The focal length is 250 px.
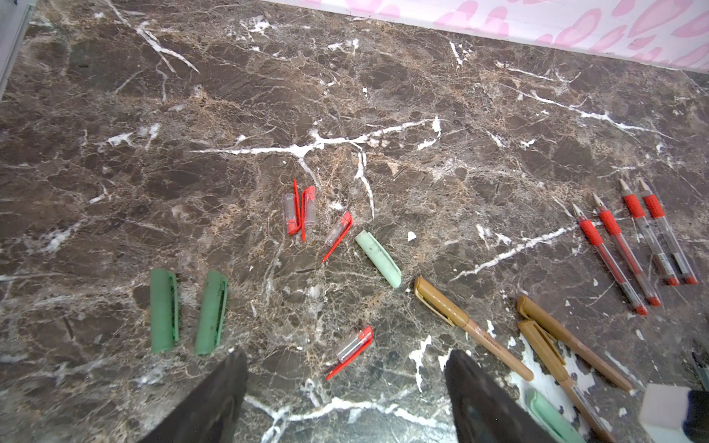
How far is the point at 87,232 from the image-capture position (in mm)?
197

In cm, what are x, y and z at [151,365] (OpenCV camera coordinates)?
(-15.2, 10.1, 18.3)

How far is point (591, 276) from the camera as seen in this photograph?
30.2cm

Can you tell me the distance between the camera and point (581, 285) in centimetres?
29.5

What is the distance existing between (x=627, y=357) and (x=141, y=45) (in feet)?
1.986

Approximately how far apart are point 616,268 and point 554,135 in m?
0.176

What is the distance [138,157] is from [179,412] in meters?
0.240

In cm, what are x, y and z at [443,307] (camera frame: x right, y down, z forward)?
(8.3, 7.6, 23.8)

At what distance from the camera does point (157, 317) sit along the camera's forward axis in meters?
0.183

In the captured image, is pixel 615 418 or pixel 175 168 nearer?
pixel 175 168

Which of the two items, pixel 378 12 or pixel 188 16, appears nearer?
pixel 188 16

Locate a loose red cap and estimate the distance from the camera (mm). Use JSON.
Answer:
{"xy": [351, 350], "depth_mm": 214}

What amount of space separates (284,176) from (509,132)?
30.1 centimetres

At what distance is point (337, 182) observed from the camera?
26.1cm

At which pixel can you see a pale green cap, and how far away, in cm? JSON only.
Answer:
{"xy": [377, 258], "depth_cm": 23.6}

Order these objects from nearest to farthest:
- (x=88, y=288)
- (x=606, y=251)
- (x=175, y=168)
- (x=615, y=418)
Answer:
(x=88, y=288) < (x=175, y=168) < (x=615, y=418) < (x=606, y=251)

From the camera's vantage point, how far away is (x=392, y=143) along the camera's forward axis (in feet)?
0.955

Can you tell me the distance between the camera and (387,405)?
0.213 metres

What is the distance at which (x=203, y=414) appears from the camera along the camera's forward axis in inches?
2.57
